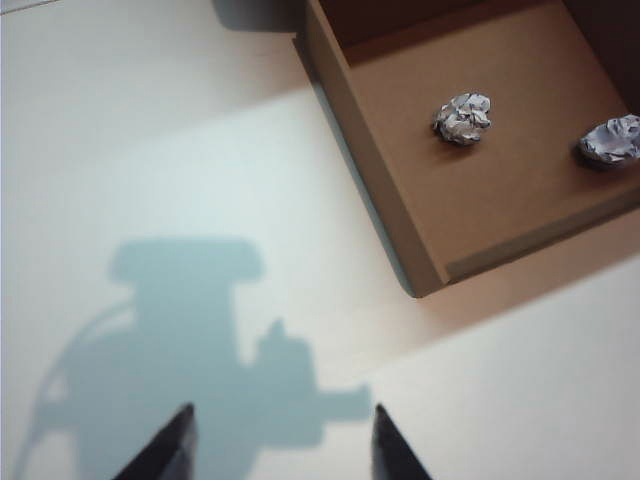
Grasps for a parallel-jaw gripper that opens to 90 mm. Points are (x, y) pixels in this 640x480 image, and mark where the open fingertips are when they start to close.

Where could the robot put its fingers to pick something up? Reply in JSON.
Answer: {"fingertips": [[425, 104], [491, 148]]}

